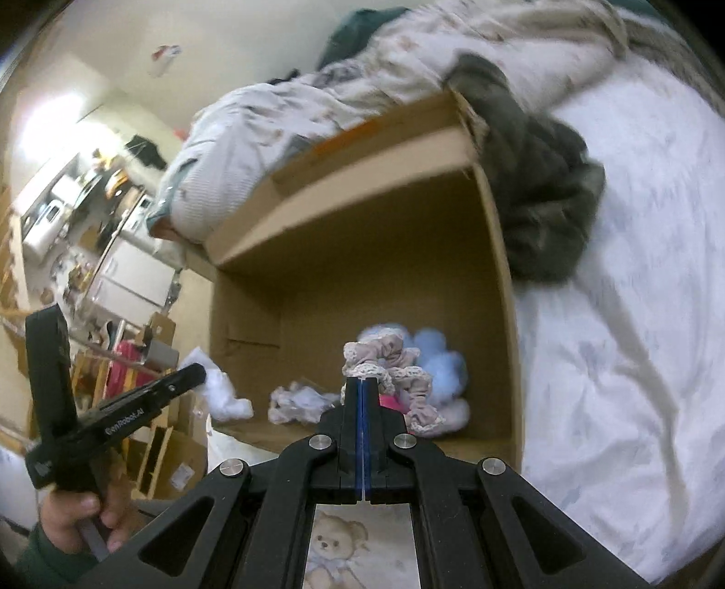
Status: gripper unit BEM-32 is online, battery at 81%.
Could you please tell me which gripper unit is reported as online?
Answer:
The gripper unit reported as online is BEM-32.
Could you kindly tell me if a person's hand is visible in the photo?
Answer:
Yes, it is.
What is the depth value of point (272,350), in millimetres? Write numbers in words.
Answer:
Three hundred thirty-eight millimetres.
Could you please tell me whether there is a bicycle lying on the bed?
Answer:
No, there isn't.
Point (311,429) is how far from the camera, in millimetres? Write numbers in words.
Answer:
Two hundred fifty millimetres.
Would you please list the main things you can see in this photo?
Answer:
I can see a black gripper, an open cardboard box with soft toys and a crumpled plastic item inside, a bed with rumpled bedding, a hand holding a black device, and a cluttered room behind.
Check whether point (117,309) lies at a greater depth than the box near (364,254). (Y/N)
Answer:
Y.
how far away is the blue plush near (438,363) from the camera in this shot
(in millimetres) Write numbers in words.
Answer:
One hundred ninety-five millimetres.
